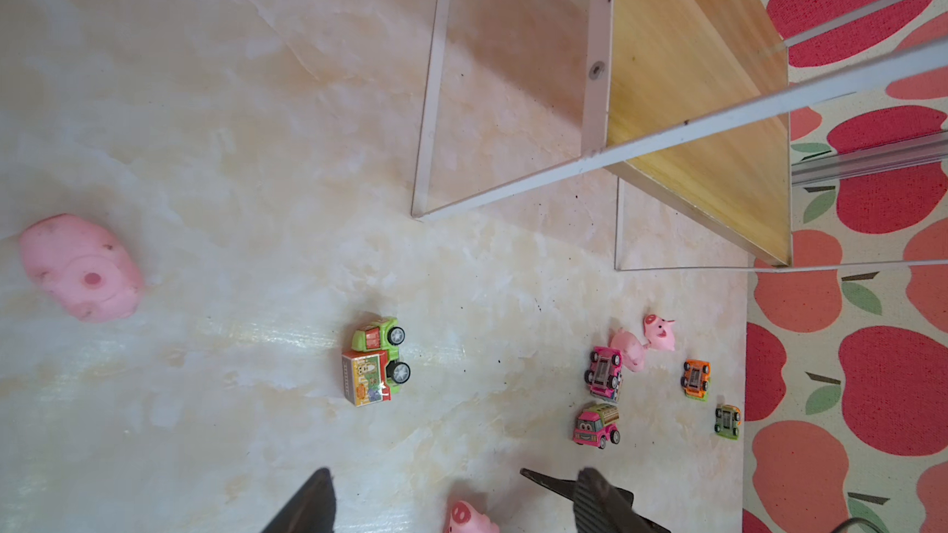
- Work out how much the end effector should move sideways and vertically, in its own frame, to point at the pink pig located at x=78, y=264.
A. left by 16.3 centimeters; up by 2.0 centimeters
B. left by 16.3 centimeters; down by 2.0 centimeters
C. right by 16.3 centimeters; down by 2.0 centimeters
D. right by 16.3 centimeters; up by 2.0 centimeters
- A.
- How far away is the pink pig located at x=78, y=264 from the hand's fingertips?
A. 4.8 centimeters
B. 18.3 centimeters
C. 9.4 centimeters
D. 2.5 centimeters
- B.
